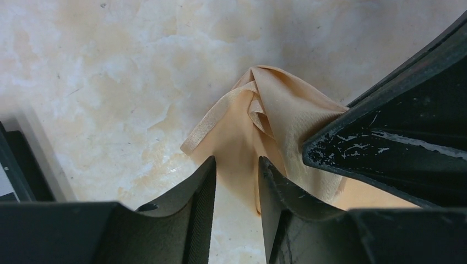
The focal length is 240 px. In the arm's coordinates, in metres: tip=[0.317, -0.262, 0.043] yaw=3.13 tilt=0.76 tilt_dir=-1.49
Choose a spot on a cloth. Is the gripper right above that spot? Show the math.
Cloth: at (273, 110)
Where the gripper would land: (238, 160)
Gap right in the picture ≈ 0.021 m
Gap up in the picture ≈ 0.033 m
Picture right, in the arm's axes = (cos(yaw), sin(yaw)) = (cos(3.13), sin(3.13)) = (-1.000, 0.012)
Picture up, in the arm's axes = (-sin(yaw), cos(yaw)) = (-0.012, -1.000)
Move = gap right * picture right + gap up * picture up = 0.021 * (-1.000, 0.012) + 0.033 * (-0.012, -1.000) = (-0.021, -0.033) m
Goal = tip + move = (0.317, -0.262) + (-0.021, -0.033) = (0.296, -0.295) m
Length of the move = sqrt((-0.021)^2 + (-0.033)^2) = 0.039 m
Lined up (within 0.02 m)? 0.039 >= 0.02, so no
